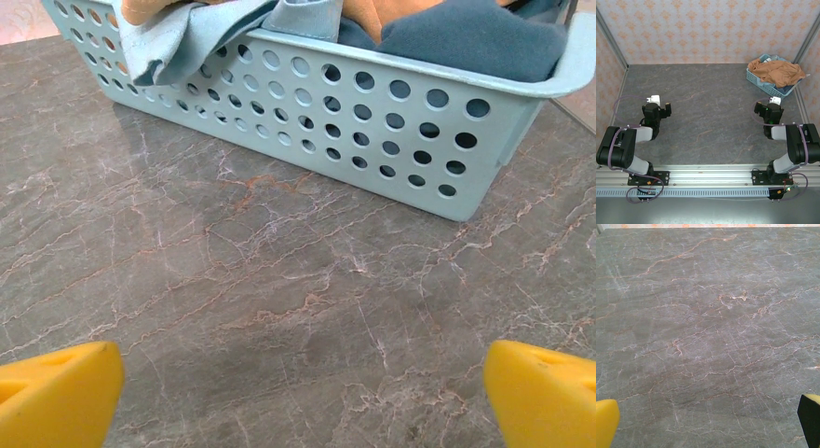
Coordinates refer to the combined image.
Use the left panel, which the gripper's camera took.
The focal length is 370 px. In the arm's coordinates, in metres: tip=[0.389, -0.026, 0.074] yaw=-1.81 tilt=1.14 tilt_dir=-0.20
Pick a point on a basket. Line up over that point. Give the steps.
Basket: at (372, 118)
Going straight down, the gripper lands at: (316, 409)
Error right in the picture: about 0.030 m
Error up in the picture: about 0.103 m
Picture right, in the arm's axes = (cos(yaw), sin(yaw)) = (cos(-1.81), sin(-1.81)) = (-0.237, -0.972)
Picture up, in the arm's axes = (-sin(yaw), cos(yaw)) = (0.972, -0.237)
Move = error right * picture right + error up * picture up = 0.030 * (-0.237, -0.972) + 0.103 * (0.972, -0.237) = (0.093, -0.054) m
Goal = tip + move = (0.389, -0.026) + (0.093, -0.054) = (0.482, -0.080) m
Distance to move = sqrt(0.093^2 + (-0.054)^2) = 0.108 m
Lined up to begin with (within 0.02 m)? 0.108 >= 0.02, so no
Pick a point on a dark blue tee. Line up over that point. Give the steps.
Dark blue tee: at (466, 36)
Going straight down, the gripper lands at: (316, 409)
Error right in the picture: about 0.057 m
Error up in the picture: about 0.088 m
Picture right, in the arm's axes = (cos(yaw), sin(yaw)) = (cos(-1.81), sin(-1.81)) = (-0.237, -0.972)
Picture up, in the arm's axes = (-sin(yaw), cos(yaw)) = (0.972, -0.237)
Move = error right * picture right + error up * picture up = 0.057 * (-0.237, -0.972) + 0.088 * (0.972, -0.237) = (0.072, -0.076) m
Goal = tip + move = (0.389, -0.026) + (0.072, -0.076) = (0.461, -0.102) m
Distance to move = sqrt(0.072^2 + (-0.076)^2) = 0.105 m
Lined up to begin with (within 0.02 m)? 0.105 >= 0.02, so no
